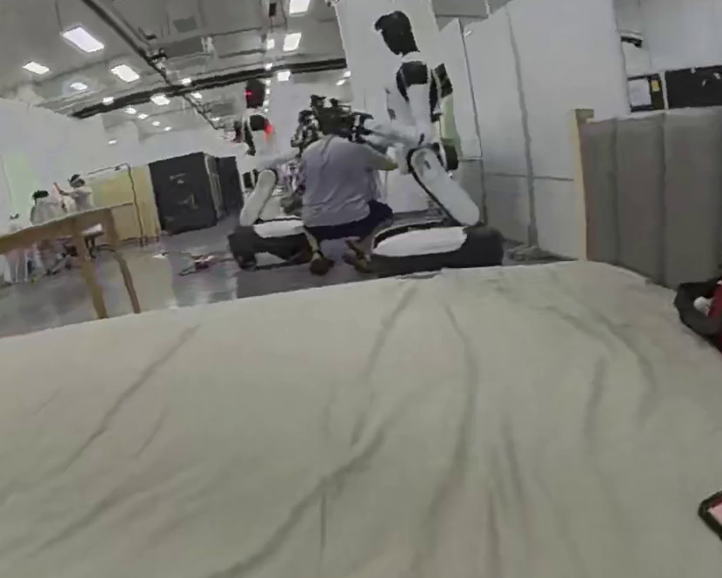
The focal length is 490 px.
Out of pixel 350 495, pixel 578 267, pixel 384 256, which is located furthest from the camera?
pixel 384 256

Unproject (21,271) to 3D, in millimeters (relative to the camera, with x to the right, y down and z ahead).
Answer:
(-4725, -457, 5880)

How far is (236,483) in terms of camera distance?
402 mm

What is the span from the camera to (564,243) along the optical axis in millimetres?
3140

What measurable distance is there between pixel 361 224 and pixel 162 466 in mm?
2893

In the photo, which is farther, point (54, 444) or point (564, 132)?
point (564, 132)

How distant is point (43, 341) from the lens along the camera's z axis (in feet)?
3.19

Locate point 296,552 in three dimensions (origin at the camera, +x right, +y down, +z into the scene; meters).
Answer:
(-0.041, 0.186, 0.315)

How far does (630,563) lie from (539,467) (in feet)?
0.42

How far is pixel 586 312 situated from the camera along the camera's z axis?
0.79 m

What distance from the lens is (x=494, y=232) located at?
263.3 centimetres

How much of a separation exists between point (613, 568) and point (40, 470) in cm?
54.8

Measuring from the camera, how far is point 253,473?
0.42 meters

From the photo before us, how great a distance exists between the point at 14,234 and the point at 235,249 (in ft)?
7.32

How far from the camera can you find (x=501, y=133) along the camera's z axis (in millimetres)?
3643

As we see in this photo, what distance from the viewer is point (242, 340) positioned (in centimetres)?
80.8

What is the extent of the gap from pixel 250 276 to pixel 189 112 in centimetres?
494.8

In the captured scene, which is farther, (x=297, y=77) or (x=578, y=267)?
(x=297, y=77)

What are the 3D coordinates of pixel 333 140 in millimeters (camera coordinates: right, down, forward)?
(-143, -942, 3088)

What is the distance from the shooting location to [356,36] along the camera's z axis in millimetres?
5587

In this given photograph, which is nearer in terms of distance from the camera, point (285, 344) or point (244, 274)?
point (285, 344)

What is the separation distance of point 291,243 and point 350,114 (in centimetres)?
162.5

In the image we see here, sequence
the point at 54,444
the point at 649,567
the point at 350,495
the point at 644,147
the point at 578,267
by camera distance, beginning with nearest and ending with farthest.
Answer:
the point at 649,567, the point at 350,495, the point at 54,444, the point at 644,147, the point at 578,267
